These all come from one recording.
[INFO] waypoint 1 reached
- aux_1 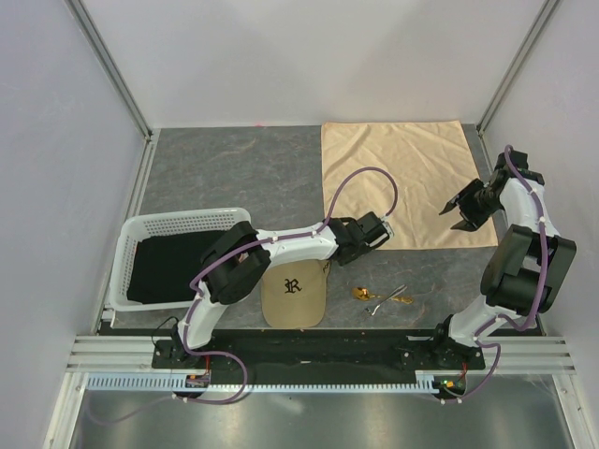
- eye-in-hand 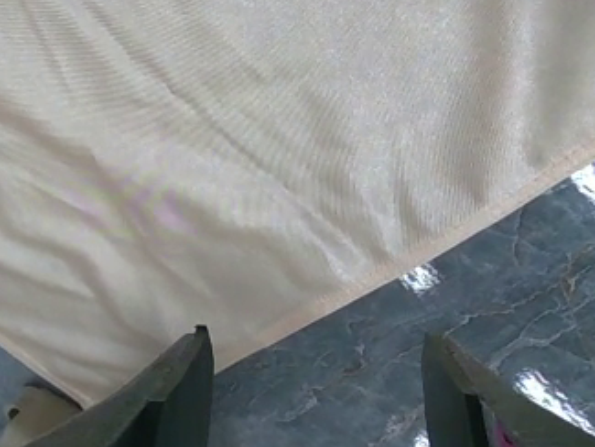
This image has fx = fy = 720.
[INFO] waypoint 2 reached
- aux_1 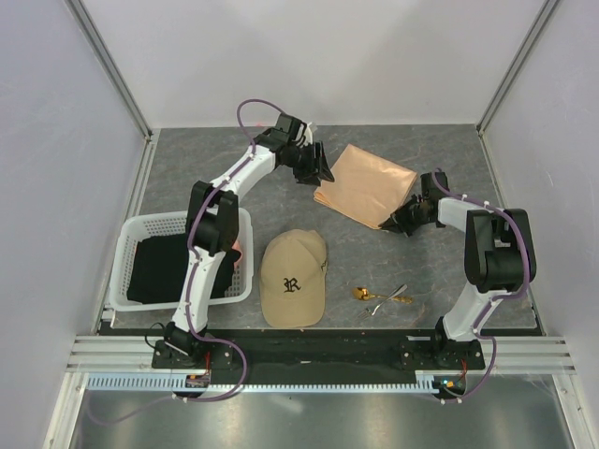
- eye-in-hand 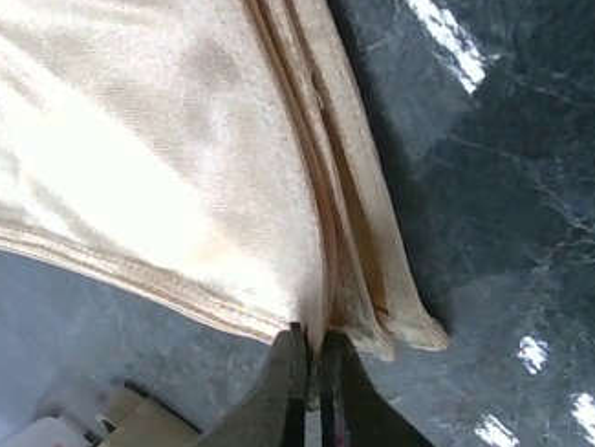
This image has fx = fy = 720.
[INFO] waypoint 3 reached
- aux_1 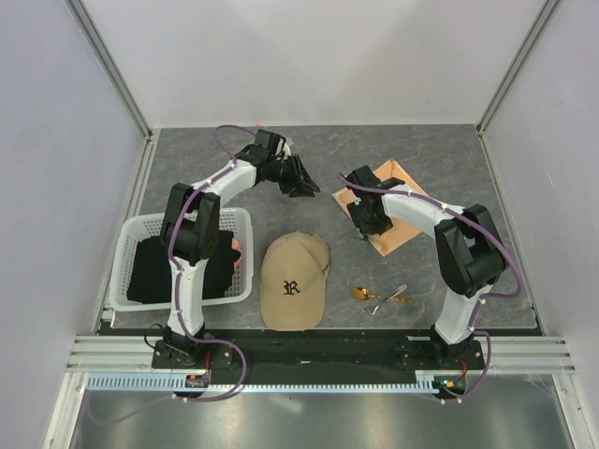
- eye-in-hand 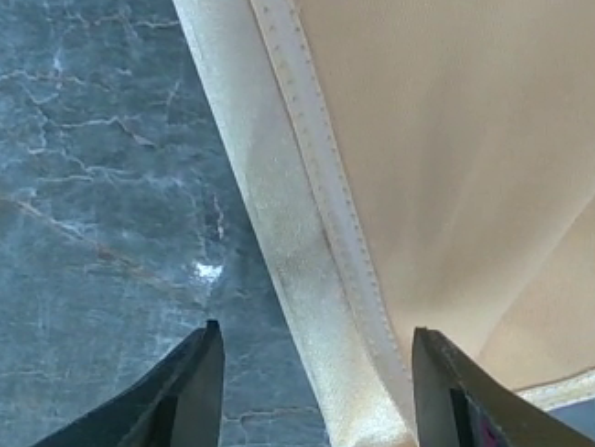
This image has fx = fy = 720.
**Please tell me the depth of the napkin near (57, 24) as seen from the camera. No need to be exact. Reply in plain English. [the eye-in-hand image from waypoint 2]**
The napkin near (57, 24) lies at roughly 13 centimeters from the camera.

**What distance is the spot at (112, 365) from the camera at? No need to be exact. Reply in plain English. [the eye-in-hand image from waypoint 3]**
From the lens, the spot at (112, 365) is about 18 centimeters away.

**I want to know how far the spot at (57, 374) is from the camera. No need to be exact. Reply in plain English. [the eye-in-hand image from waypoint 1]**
In camera coordinates, the spot at (57, 374) has a depth of 42 centimeters.

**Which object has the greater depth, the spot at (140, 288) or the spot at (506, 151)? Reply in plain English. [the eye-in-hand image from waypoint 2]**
In terms of distance to the camera, between the spot at (140, 288) and the spot at (506, 151) the larger belongs to the spot at (140, 288).

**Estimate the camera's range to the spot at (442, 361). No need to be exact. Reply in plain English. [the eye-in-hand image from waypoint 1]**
The spot at (442, 361) sits 13 centimeters from the camera.

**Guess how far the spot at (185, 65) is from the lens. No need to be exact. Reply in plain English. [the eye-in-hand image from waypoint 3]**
The spot at (185, 65) lies at roughly 14 centimeters from the camera.

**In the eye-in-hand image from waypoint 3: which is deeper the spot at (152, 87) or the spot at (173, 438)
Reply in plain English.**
Of the spot at (152, 87) and the spot at (173, 438), the more distant from the viewpoint is the spot at (152, 87).

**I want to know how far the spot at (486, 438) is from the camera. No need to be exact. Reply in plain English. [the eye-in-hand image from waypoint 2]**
The scene depth at the spot at (486, 438) is 16 centimeters.

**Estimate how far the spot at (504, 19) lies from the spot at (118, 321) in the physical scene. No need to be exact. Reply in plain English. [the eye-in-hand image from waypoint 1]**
Between the spot at (118, 321) and the spot at (504, 19), the distance is 25 centimeters.

